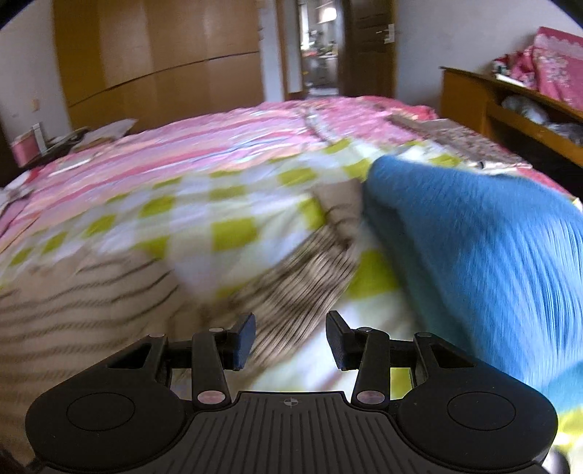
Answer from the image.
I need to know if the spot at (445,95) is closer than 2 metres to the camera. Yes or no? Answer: Yes
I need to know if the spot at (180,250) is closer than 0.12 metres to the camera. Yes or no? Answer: No
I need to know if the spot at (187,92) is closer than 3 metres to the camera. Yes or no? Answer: Yes
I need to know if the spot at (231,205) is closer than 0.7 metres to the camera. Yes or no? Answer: Yes
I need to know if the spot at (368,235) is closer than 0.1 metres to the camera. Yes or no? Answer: No
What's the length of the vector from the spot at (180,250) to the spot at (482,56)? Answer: My estimate is 199 centimetres.
